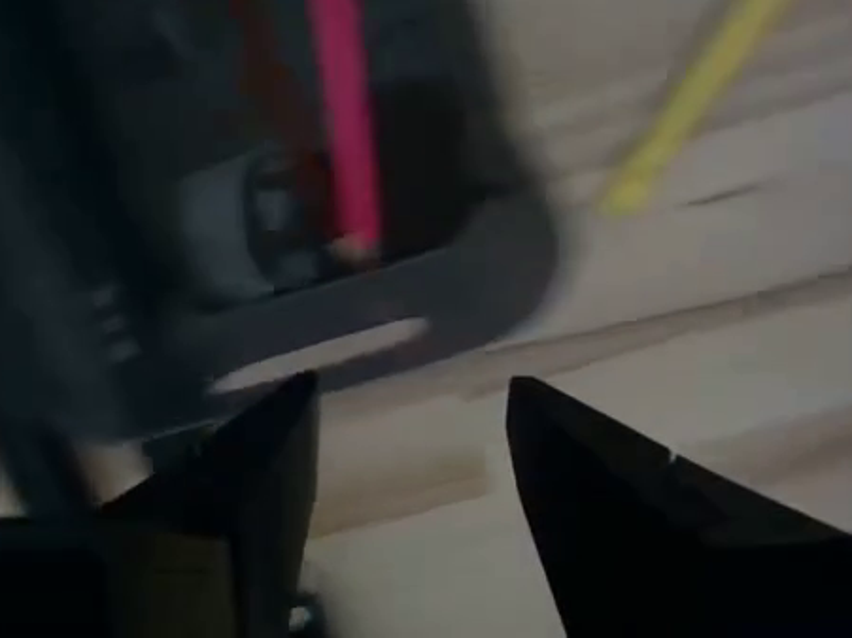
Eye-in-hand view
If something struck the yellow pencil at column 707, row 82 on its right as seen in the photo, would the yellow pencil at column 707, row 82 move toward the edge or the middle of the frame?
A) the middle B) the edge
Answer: A)
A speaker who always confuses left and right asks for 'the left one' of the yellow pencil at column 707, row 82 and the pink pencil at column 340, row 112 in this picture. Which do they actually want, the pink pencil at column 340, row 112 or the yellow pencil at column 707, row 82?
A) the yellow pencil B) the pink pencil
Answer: A)
